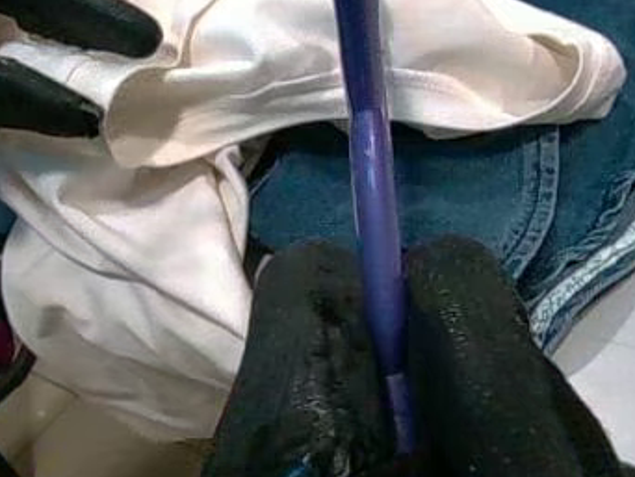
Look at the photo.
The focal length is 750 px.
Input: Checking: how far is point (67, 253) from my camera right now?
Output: 0.319 m
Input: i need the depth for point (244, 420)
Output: 0.065 m
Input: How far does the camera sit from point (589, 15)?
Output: 0.380 m
